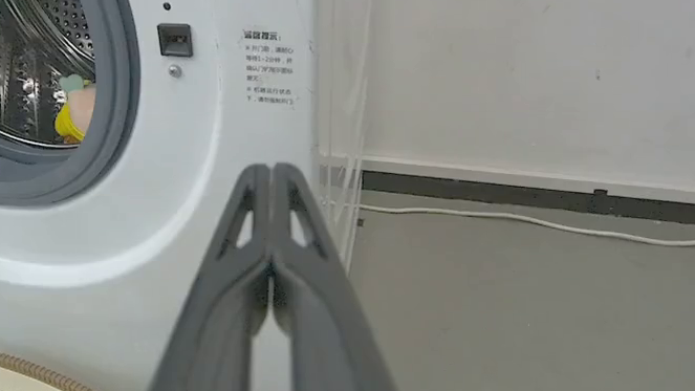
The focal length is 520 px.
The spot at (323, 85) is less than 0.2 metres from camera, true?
No

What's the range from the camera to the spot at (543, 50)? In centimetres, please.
81.4 centimetres

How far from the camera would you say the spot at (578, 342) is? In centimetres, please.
75.7 centimetres

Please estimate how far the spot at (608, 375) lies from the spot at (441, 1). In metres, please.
0.551 metres

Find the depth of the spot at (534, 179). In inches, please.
36.7 inches

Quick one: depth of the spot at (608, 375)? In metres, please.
0.719 metres

